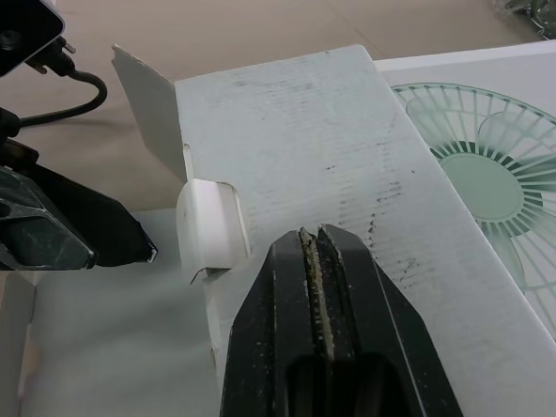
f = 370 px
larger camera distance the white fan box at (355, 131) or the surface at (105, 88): The surface at (105, 88)
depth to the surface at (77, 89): 271 mm
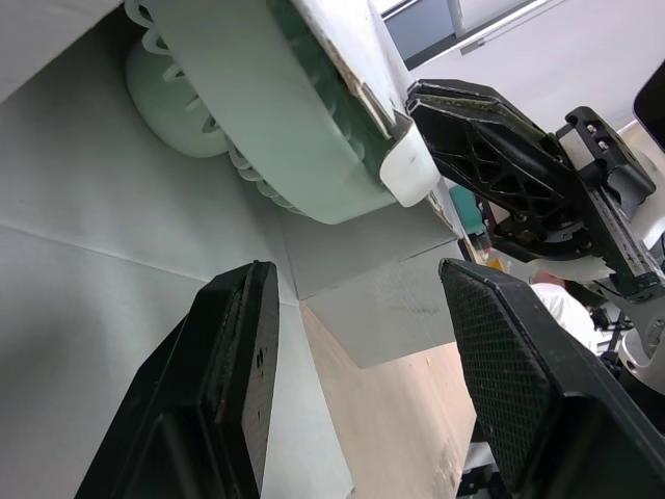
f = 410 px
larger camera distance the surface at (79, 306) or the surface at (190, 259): The surface at (190, 259)
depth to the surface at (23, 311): 81 mm
